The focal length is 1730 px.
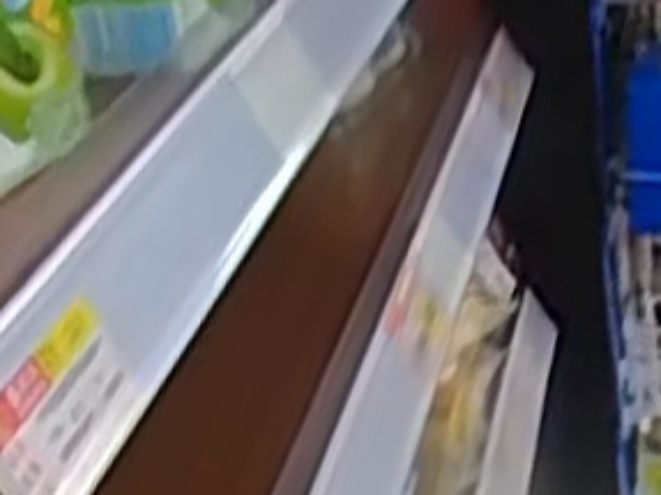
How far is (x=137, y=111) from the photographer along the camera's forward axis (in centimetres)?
55.2

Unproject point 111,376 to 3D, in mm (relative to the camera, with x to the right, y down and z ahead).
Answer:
(-51, 30, 404)

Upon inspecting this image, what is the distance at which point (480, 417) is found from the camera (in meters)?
1.077

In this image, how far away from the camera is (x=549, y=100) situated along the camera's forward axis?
4.157 feet

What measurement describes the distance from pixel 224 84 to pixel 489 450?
571mm

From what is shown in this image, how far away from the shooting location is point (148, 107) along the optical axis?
552 millimetres

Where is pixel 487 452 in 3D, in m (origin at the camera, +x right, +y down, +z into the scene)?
(0.096, 0.126, 1.058)

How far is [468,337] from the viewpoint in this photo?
111.0 cm

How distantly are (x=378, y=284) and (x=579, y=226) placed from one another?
563mm

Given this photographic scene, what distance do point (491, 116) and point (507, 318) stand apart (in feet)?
0.452

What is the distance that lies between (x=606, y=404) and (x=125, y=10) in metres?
0.906

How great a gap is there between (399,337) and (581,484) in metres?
0.623

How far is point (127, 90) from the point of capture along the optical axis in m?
0.551

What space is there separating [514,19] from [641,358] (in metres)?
0.351

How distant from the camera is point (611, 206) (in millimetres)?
1357

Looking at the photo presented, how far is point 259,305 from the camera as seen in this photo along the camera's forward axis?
679 mm

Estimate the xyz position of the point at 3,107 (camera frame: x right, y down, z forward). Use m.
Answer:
(-0.086, -0.037, 0.460)

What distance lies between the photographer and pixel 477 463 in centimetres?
104.2
